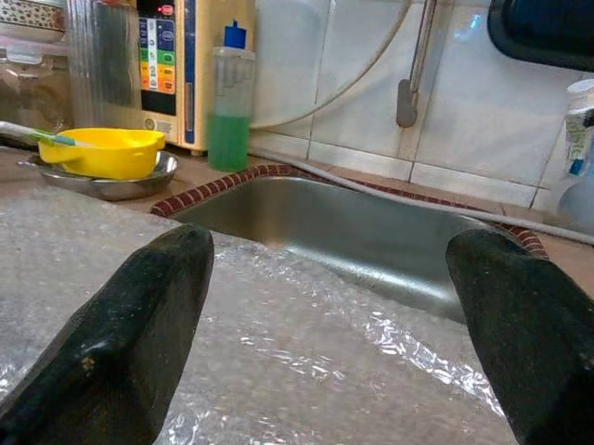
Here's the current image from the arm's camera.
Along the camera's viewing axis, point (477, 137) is 58.1 cm out.
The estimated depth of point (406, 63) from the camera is 58.5 cm.
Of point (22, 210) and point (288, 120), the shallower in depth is point (22, 210).
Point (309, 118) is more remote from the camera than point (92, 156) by 28.9 cm.
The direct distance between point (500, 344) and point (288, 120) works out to 63.3 cm.
